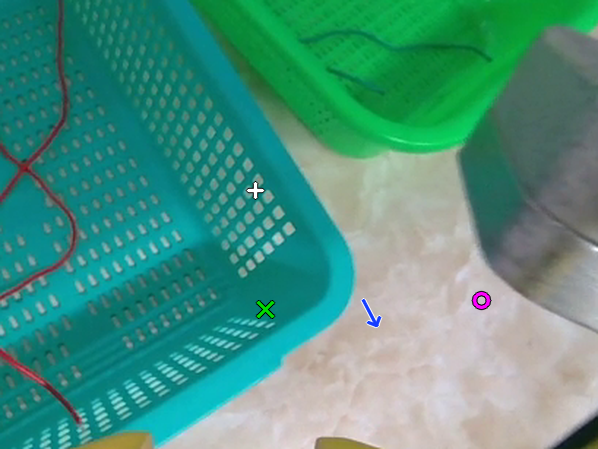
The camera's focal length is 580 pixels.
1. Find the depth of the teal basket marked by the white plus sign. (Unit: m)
0.322 m.
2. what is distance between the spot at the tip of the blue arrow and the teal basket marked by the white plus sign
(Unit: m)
0.143 m.
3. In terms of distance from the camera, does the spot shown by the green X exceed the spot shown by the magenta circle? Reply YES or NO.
NO.
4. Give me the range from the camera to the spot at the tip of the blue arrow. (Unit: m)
0.404 m.
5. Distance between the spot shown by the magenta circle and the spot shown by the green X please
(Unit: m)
0.186 m.
